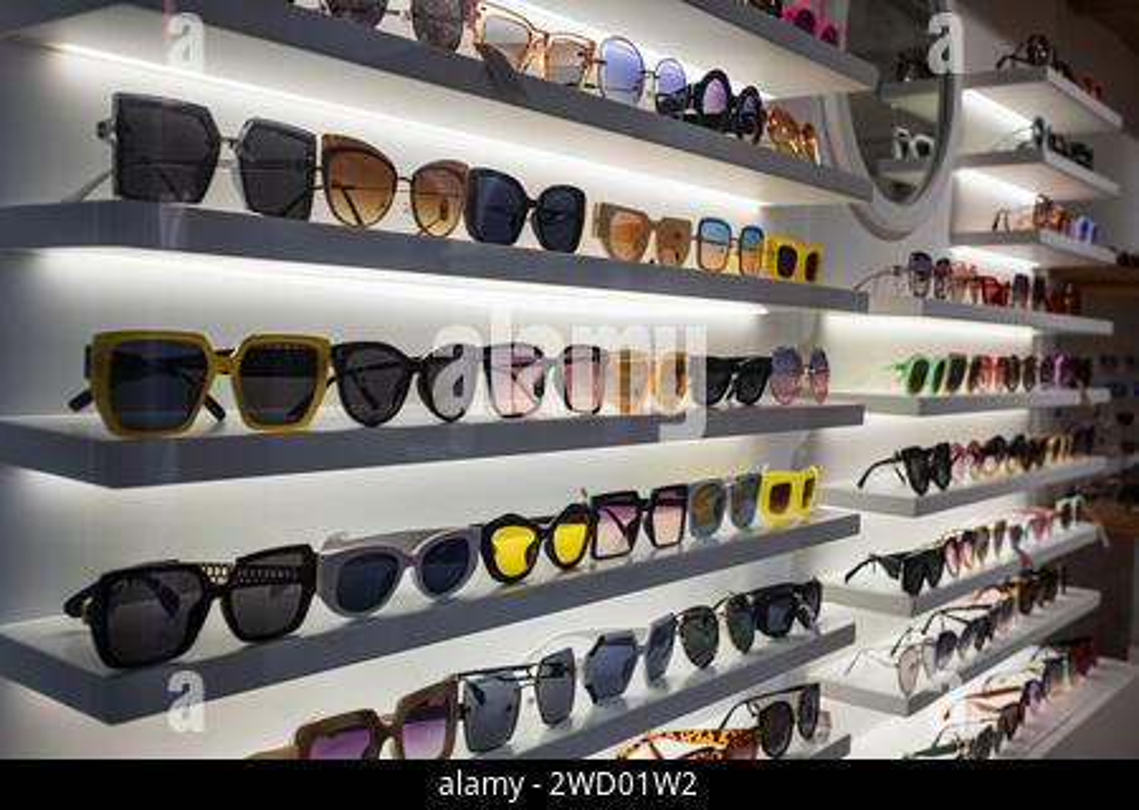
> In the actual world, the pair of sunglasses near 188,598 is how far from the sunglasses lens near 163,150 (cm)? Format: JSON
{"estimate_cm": 26.2}
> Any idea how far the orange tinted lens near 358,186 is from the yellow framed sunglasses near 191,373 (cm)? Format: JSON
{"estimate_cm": 18.6}
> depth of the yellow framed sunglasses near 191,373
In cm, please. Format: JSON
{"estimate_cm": 93.8}
